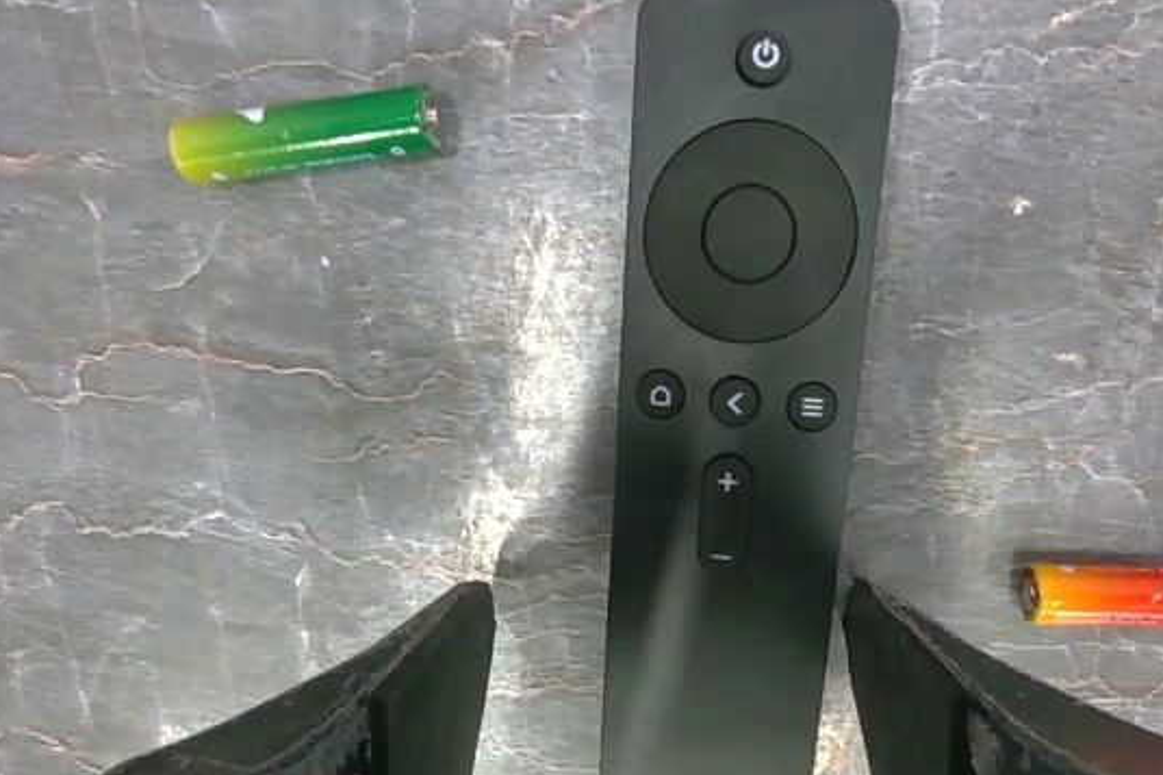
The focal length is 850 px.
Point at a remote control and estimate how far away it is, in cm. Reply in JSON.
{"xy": [762, 81], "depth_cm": 12.1}
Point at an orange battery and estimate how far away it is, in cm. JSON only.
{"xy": [1062, 595], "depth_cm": 13.9}
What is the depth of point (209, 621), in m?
0.166
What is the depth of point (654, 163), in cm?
12.6
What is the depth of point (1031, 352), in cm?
14.0
